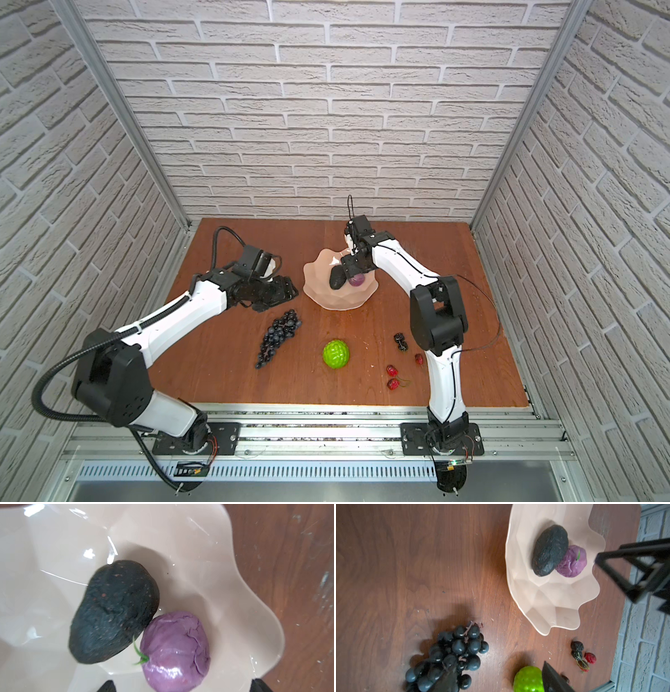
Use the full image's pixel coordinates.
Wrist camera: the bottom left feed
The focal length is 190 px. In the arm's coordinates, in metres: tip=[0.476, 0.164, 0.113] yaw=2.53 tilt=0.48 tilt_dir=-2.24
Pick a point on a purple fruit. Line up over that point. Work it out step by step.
Purple fruit: pixel (175, 652)
Spot straight below the gripper: (180, 661)
Error right in the image ≈ -0.003 m
Error up in the image ≈ 0.005 m
Image right, in the arm's axes = (cos(yaw), sin(yaw)) = (cos(2.53), sin(2.53)) = (-0.819, 0.574)
Image up, in the arm's axes = (-sin(yaw), cos(yaw)) = (-0.574, -0.819)
Move = error right × image right + error up × image up = -0.003 × (-0.819, 0.574) + 0.005 × (-0.574, -0.819) = (0.000, -0.006) m
Target = tip + move = (0.476, 0.164) + (0.000, -0.006) = (0.476, 0.158) m
Length of the move = √(0.000² + (-0.006)²) = 0.006 m
Lined up already (within 0.02 m)? 0.006 < 0.02, so yes
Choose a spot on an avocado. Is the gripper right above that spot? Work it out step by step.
Avocado: pixel (113, 612)
Spot straight below the gripper: (180, 661)
Error right in the image ≈ -0.048 m
Error up in the image ≈ 0.031 m
Image right, in the arm's axes = (cos(yaw), sin(yaw)) = (cos(2.53), sin(2.53)) = (-0.819, 0.574)
Image up, in the arm's axes = (-sin(yaw), cos(yaw)) = (-0.574, -0.819)
Move = error right × image right + error up × image up = -0.048 × (-0.819, 0.574) + 0.031 × (-0.574, -0.819) = (0.022, -0.053) m
Target = tip + move = (0.476, 0.164) + (0.022, -0.053) = (0.498, 0.111) m
Length of the move = √(0.022² + (-0.053)²) = 0.057 m
Lined up (within 0.02 m)? 0.057 ≥ 0.02, so no
